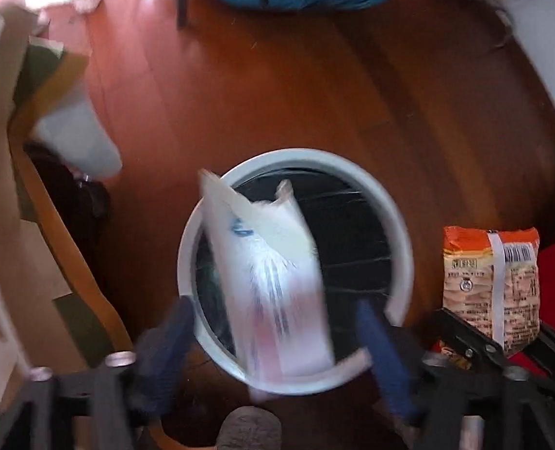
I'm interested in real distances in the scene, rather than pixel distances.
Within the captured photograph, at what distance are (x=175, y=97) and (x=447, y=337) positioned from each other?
0.61 m

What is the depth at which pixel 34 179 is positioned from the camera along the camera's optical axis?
9.30 inches

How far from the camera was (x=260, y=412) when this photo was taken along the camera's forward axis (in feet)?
1.56

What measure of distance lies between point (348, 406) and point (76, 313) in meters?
0.57

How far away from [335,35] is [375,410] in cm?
94.5

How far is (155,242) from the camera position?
1.679 feet

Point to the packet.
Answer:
(492,281)

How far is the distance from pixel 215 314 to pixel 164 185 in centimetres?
33.3

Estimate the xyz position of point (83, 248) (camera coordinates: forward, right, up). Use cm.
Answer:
(45.2, -34.9, -4.3)

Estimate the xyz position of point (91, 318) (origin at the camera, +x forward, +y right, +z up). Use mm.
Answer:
(215, -164, -83)

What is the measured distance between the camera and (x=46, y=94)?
239mm

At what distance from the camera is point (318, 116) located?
620 mm

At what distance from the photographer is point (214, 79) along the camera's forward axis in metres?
0.58

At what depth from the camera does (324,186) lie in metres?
0.34

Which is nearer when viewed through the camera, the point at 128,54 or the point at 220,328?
the point at 220,328

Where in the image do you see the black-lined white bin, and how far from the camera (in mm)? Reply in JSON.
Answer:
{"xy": [399, 241], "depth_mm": 314}

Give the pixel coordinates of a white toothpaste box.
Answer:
(268,275)

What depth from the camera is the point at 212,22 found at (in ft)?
1.95

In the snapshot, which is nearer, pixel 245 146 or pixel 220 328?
pixel 220 328

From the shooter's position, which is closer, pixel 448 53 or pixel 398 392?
pixel 398 392
